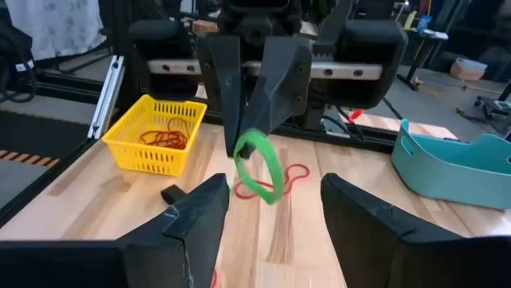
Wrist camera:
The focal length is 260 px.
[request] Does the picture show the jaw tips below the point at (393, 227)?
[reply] no
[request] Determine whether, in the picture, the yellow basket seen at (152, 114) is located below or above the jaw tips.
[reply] above
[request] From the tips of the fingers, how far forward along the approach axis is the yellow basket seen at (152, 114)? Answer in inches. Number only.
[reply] 13.9
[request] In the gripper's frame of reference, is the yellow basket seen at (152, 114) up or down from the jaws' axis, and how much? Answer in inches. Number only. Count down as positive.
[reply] 2.4
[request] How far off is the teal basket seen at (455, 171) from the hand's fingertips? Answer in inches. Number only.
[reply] 15.6
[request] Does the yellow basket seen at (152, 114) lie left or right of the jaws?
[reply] left
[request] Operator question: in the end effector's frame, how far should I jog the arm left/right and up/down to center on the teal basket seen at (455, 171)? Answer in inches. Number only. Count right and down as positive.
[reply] (11.3, 4.7)
